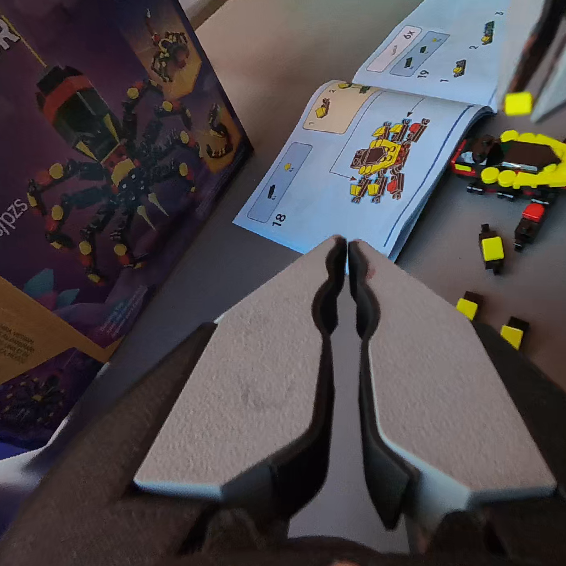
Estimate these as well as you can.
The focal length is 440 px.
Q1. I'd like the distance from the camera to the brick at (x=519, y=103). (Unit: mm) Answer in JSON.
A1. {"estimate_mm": 135}

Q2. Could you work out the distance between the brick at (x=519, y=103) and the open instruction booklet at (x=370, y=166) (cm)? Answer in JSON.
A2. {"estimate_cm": 10.1}

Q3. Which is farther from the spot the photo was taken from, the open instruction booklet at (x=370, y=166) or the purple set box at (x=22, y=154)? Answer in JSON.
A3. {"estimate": "open instruction booklet"}

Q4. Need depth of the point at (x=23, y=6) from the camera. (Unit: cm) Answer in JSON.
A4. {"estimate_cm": 17.3}

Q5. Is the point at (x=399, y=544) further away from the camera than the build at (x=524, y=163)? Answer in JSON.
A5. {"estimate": false}

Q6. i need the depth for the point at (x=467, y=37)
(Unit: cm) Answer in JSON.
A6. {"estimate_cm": 28.1}

